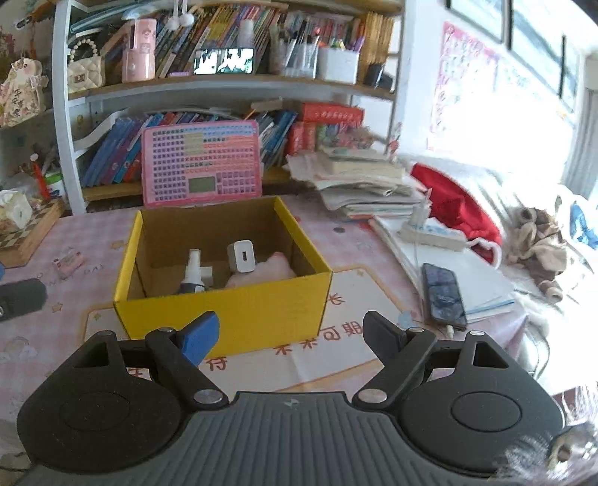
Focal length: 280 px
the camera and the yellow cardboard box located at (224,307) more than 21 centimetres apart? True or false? True
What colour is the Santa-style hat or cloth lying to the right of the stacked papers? Red with white trim
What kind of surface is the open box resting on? A desk with a checked cover
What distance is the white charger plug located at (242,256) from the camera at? 38.1 centimetres
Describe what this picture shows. A two-fingered gripper faces an open box holding a few small items on a cluttered desk, with shelves of books behind and piles of papers and fabric to the right.
